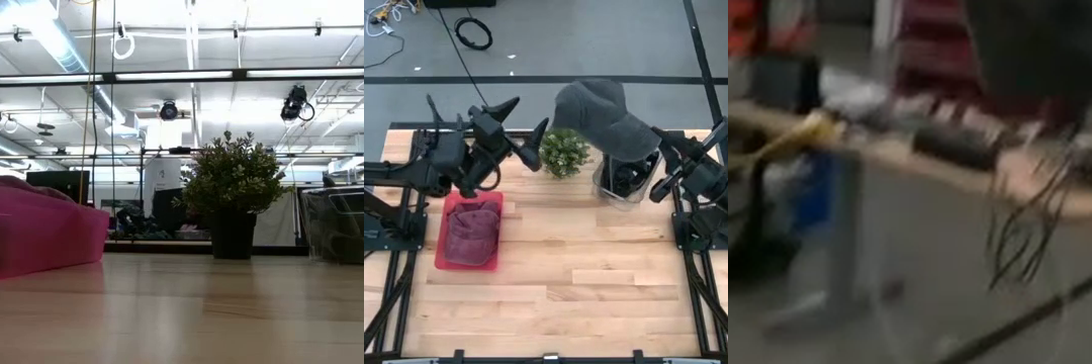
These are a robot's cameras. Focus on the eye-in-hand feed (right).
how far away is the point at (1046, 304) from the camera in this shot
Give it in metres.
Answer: 3.52
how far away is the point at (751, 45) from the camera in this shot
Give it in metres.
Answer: 3.06
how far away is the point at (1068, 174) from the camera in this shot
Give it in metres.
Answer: 2.27
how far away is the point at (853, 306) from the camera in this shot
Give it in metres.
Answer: 3.26
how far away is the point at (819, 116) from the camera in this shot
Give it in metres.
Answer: 2.74
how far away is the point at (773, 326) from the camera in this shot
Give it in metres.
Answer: 3.03
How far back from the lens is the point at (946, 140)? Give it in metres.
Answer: 2.40
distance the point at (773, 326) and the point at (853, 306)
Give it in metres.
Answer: 0.37
